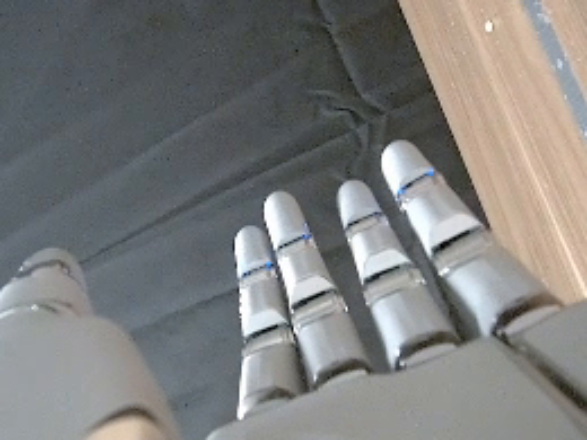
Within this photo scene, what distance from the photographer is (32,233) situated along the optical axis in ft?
2.078

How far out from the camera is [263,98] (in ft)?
1.969

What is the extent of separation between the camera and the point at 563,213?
34.1cm

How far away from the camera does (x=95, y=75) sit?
2.146ft

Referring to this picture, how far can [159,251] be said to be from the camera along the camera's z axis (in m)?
0.595

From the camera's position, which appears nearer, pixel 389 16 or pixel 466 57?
pixel 466 57

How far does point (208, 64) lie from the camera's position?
0.622 meters

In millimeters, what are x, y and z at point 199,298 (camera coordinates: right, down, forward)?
(-111, 86, 576)

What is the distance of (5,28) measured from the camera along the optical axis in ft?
2.297

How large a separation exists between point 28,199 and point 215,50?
0.304 meters

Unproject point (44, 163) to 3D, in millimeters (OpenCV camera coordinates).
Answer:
(-332, -68, 647)

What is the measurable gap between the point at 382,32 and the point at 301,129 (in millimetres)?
134

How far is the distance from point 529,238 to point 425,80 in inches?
8.57

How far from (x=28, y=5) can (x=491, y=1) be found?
63.4cm

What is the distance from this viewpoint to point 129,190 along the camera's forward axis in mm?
615

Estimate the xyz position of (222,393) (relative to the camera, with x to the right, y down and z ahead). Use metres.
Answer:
(-0.082, 0.181, 0.552)

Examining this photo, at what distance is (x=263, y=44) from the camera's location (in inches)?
24.11

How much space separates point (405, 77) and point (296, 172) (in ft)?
0.496

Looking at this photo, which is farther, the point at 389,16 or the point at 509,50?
the point at 389,16

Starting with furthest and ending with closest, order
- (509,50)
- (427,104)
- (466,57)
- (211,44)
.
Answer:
(211,44), (427,104), (466,57), (509,50)

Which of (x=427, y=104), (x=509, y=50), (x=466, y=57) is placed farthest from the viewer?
(x=427, y=104)

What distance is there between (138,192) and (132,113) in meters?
0.096
